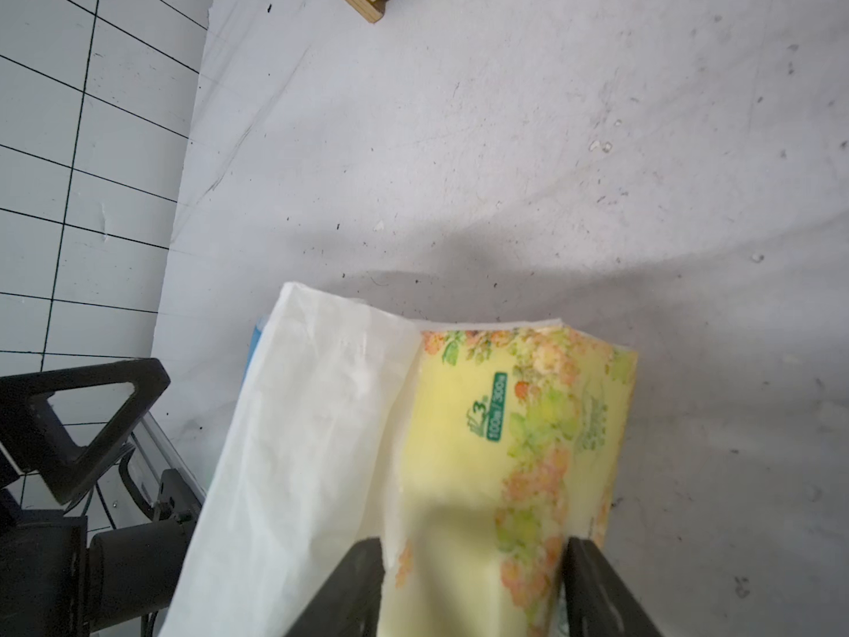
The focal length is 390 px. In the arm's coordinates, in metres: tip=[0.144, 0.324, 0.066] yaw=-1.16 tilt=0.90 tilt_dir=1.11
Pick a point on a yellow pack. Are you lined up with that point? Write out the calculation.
Yellow pack: pixel (461, 449)
Spot straight below the gripper: (477, 561)
Offset right in the image ≈ 0.001 m
Offset up in the image ≈ 0.026 m
Image right, in the arm's axes = (cos(yaw), sin(yaw)) = (cos(-1.16), sin(-1.16)) = (0.399, -0.917)
Image up, in the arm's axes = (-sin(yaw), cos(yaw)) = (0.917, 0.399)
Move = offset right · image right + offset up · image up = 0.001 · (0.399, -0.917) + 0.026 · (0.917, 0.399) = (0.024, 0.009) m
New position = tip + move = (0.144, 0.324) + (0.024, 0.009) = (0.168, 0.333) m
Distance to move = √(0.024² + 0.009²) = 0.026 m
Lined up (within 0.02 m)? 0.026 ≥ 0.02, so no
